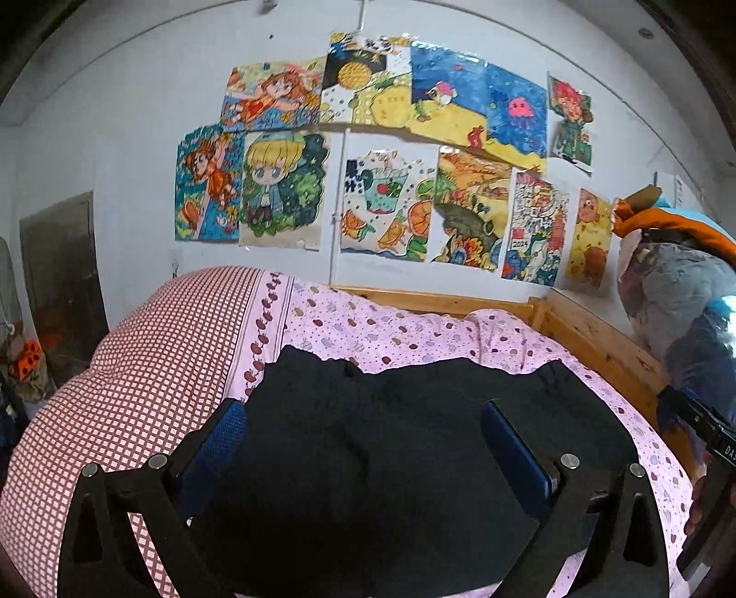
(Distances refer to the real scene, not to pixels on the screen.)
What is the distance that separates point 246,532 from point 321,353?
0.345 m

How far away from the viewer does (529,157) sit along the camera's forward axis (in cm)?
69.3

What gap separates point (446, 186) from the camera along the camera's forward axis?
74.4 cm

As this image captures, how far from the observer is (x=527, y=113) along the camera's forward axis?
631 millimetres

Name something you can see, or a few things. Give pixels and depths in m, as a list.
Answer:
- black garment (391, 436): 0.240 m

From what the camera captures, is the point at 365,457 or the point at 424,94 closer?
the point at 365,457

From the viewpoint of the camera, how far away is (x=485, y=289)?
87.9 cm

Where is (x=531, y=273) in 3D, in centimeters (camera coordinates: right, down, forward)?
(58.6, -16.3, 86.1)

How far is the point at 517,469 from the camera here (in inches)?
2.90

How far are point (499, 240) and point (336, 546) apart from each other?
0.904 meters

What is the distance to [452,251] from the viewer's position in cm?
82.7

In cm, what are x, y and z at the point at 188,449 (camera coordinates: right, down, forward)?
(-5.6, 4.1, 7.1)

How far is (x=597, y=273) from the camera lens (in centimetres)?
86.8

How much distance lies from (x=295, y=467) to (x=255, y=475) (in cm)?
3.4

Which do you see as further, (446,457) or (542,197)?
(542,197)

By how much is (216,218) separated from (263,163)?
8.63 inches

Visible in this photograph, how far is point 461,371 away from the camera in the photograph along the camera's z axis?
1.074 feet

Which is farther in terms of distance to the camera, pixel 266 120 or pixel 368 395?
pixel 266 120
